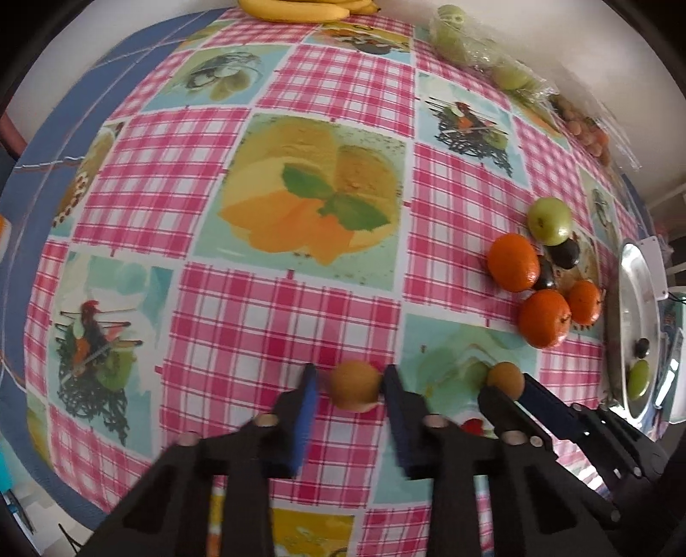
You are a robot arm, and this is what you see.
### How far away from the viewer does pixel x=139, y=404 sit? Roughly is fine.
11 cm

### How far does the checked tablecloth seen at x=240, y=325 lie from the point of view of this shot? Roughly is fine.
13 cm

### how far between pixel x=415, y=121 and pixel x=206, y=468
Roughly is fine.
25 cm

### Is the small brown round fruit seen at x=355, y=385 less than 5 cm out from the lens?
no

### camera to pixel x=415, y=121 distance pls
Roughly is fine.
17 cm

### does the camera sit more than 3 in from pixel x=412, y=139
yes

